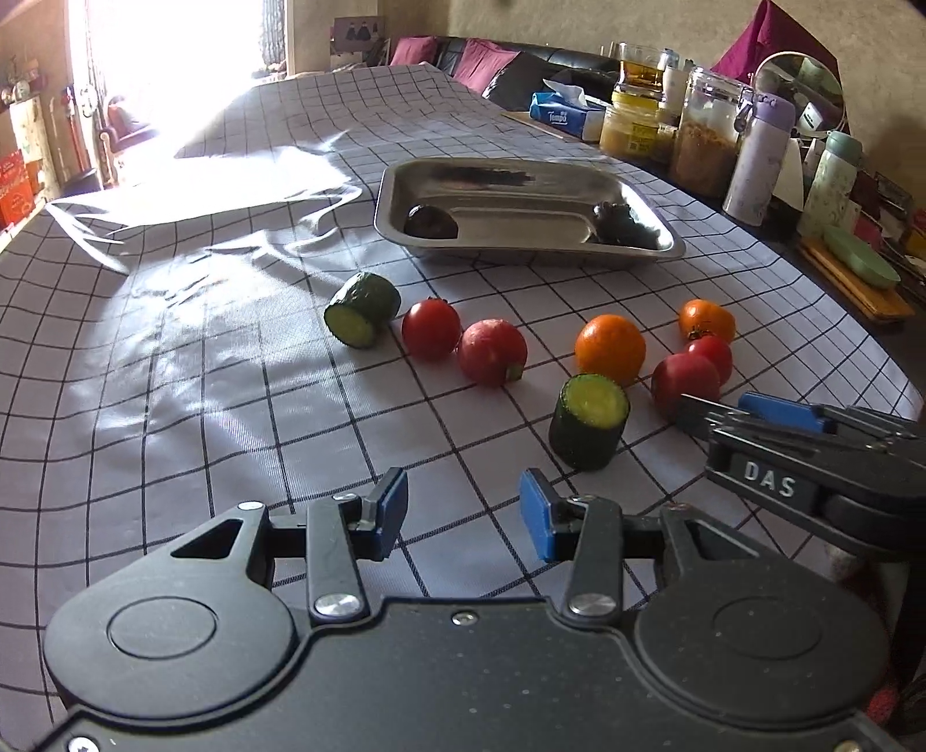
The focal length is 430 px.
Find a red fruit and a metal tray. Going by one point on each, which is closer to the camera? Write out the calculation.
Red fruit: at (493, 348), depth ≈ 21.0 cm
Metal tray: at (515, 210), depth ≈ 39.3 cm
Compare the depths: 21.0 < 39.3
Answer: red fruit
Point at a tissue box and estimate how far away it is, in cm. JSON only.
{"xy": [583, 124], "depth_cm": 60.7}
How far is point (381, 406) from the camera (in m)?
0.218
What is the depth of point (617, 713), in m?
0.038
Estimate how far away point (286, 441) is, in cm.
19.9
